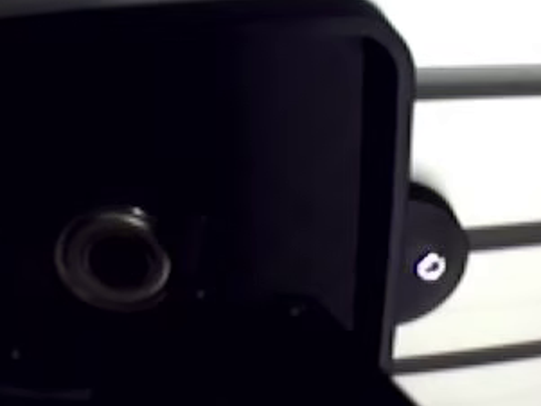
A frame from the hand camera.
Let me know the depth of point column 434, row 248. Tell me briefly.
It's 7.3in away.

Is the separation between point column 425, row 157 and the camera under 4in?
No

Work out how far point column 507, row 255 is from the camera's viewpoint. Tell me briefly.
It's 8.0in away.

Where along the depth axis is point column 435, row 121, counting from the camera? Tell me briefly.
About 7.0in.

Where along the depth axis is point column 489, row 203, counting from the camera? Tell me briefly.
Somewhere near 7.6in.

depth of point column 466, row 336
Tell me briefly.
The depth is 8.6in.

